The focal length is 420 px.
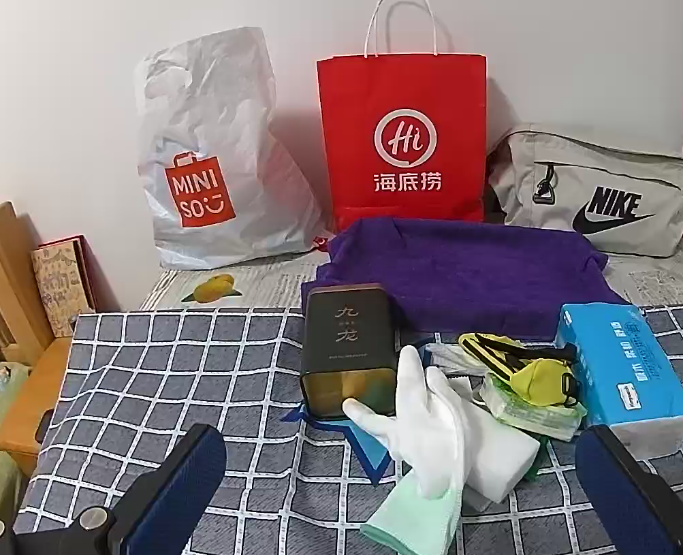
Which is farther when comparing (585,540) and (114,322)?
(114,322)

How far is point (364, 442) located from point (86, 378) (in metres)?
0.352

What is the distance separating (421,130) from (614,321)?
1.164 feet

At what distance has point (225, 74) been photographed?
452 millimetres

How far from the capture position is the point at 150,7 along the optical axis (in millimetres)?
563

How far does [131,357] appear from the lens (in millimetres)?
450

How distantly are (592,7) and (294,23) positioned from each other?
1.667 feet

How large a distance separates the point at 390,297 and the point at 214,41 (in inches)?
14.32

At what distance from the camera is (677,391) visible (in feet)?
0.822

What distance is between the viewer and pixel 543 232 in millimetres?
548

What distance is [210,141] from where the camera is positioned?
0.487m

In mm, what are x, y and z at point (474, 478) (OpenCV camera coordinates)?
(89, 139, 255)

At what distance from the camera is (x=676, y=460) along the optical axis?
0.247 meters

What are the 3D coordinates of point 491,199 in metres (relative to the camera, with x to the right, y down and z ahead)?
(0.247, -0.133, 0.659)

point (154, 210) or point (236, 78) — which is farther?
point (154, 210)

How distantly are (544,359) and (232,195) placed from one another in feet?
1.350

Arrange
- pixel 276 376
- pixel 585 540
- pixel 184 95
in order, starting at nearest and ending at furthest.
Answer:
1. pixel 585 540
2. pixel 276 376
3. pixel 184 95

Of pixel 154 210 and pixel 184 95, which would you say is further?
pixel 154 210

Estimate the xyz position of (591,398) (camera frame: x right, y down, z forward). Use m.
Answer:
(0.200, 0.096, 0.284)

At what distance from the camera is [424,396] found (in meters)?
0.300

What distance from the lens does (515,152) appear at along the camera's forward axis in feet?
1.883

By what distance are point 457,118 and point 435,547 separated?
1.662 ft

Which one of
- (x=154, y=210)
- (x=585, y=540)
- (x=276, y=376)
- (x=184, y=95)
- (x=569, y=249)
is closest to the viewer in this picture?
(x=585, y=540)
